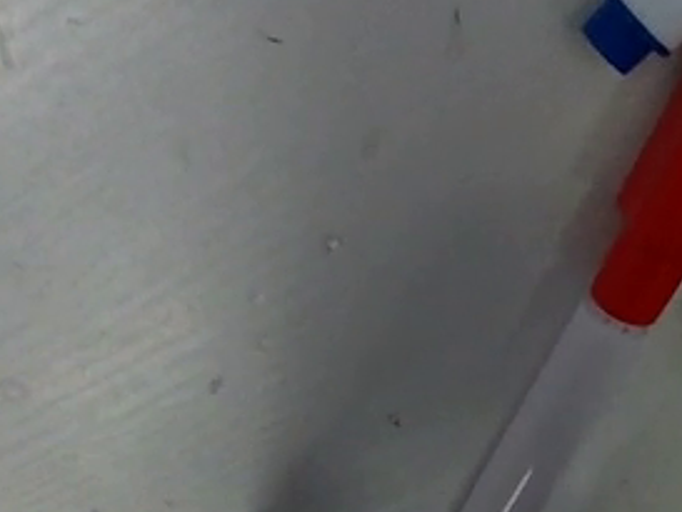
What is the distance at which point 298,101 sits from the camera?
11.2 centimetres

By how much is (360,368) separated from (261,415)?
16 mm

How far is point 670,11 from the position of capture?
0.10 meters

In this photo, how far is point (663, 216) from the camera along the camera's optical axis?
4.06 inches

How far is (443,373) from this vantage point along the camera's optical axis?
12.6 cm

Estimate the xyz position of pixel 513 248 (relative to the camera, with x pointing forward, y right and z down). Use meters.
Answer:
(0.117, 0.021, -0.001)

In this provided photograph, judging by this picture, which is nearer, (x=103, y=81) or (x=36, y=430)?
(x=103, y=81)

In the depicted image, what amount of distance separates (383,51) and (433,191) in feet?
0.06

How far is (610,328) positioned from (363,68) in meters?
0.04

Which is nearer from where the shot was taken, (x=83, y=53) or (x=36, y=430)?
(x=83, y=53)

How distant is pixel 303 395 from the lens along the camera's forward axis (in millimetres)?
129

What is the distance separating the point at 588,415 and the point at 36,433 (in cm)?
7.5

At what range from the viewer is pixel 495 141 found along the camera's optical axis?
112mm

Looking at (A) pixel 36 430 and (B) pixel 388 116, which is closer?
(B) pixel 388 116

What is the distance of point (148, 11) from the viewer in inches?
4.29

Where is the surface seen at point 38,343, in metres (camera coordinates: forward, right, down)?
(0.129, -0.038, 0.011)

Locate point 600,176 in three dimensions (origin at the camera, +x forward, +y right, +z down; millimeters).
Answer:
(112, 30, -9)

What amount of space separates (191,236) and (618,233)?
0.166 ft

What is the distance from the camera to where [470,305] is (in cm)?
12.1

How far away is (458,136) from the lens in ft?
0.37
